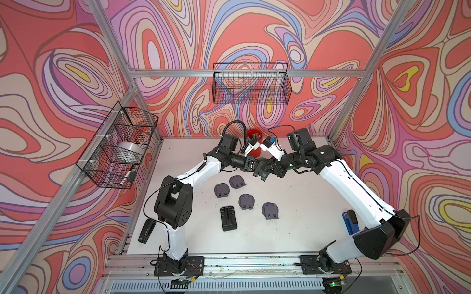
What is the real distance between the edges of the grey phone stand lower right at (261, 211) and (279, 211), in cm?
8.9
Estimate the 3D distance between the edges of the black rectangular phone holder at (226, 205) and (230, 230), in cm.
11.5
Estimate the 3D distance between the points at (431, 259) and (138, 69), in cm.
143.6
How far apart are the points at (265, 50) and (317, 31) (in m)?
0.236
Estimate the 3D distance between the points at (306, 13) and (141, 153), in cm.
90.1
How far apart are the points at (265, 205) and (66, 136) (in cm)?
83.5
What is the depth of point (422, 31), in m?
0.650
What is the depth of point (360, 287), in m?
0.695
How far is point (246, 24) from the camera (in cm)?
77.7
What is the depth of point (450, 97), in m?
0.560
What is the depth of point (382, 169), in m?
0.824
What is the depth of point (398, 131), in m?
0.738
